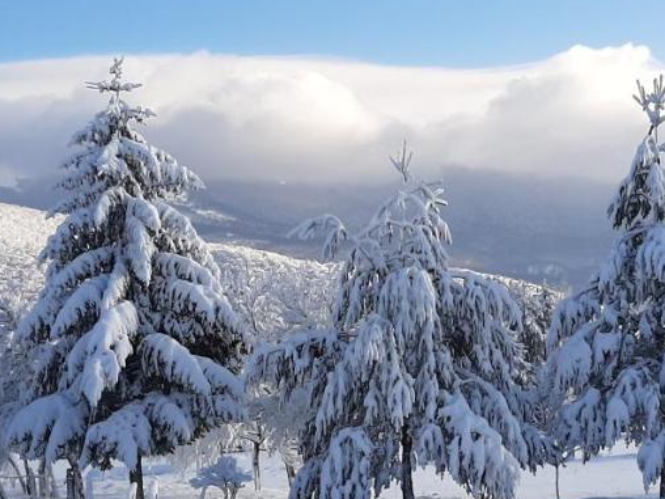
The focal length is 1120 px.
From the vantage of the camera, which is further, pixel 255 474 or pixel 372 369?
pixel 255 474

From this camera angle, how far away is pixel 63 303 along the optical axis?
27686 mm

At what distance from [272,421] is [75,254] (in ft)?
21.8

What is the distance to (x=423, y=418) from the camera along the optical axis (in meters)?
25.4

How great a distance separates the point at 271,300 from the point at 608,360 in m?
46.7

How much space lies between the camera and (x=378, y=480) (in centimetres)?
2601

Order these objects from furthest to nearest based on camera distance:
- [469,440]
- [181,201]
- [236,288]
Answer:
[236,288]
[181,201]
[469,440]

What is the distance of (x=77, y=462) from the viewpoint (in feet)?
95.8

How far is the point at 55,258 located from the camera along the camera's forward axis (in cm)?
2865

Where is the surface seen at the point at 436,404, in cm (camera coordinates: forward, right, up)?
(2542, 239, -354)

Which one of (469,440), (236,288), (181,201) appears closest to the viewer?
(469,440)

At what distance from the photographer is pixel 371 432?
2628 cm

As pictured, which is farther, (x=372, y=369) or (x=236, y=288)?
(x=236, y=288)

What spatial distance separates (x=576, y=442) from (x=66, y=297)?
42.3 feet

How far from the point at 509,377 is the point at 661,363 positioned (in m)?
3.67

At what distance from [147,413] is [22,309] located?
13.4 meters

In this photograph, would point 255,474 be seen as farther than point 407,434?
Yes

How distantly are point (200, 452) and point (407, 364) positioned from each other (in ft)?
21.0

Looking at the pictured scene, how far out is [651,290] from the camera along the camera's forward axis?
2673 cm

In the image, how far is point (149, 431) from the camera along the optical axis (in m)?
26.4

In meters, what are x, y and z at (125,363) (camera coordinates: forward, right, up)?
(27.43, -5.02, -2.77)

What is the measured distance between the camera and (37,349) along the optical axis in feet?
95.0

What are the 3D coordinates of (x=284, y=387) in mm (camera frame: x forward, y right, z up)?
(26725, -1128, -3289)
